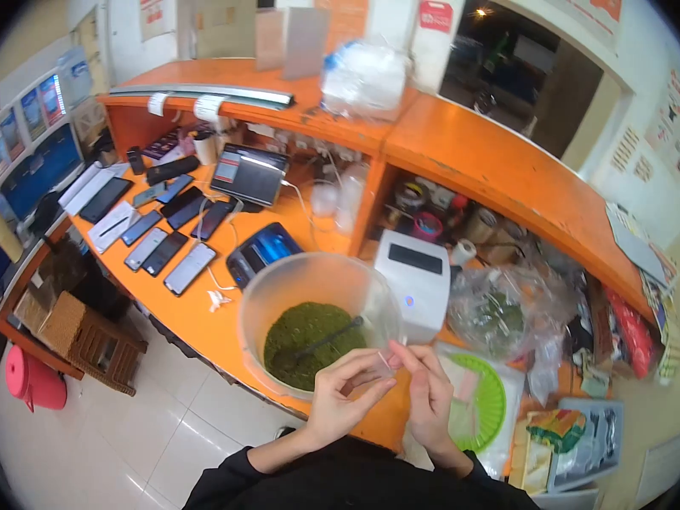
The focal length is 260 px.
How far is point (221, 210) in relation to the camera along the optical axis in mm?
789

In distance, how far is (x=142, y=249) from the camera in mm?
654

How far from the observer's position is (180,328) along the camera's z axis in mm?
577

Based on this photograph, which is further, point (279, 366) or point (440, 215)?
point (440, 215)

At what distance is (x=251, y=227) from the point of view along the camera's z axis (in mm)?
755

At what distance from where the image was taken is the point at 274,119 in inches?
17.85

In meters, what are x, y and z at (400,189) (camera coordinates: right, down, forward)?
(0.206, -0.222, 0.858)

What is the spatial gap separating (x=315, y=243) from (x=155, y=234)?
1.754 feet

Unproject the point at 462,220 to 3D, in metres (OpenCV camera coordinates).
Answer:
(0.411, -0.116, 0.807)

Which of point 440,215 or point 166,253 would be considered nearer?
point 166,253

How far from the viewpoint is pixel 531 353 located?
623 mm

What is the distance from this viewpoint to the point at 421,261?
56.5 cm

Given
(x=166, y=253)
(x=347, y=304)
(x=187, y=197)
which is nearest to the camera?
(x=347, y=304)

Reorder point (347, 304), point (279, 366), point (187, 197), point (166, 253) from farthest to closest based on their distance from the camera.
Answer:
point (187, 197)
point (166, 253)
point (347, 304)
point (279, 366)

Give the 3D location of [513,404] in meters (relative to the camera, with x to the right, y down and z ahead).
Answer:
(0.430, 0.370, 0.463)

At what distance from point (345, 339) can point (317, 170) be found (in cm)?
59.5

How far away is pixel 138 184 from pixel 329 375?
1.095 m

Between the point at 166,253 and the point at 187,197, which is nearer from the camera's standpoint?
the point at 166,253

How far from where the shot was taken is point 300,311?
547 mm

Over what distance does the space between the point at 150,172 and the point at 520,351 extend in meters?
1.471

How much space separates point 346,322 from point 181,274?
0.458 metres

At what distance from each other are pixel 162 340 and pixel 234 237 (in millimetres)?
996

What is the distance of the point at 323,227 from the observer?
80.9 cm
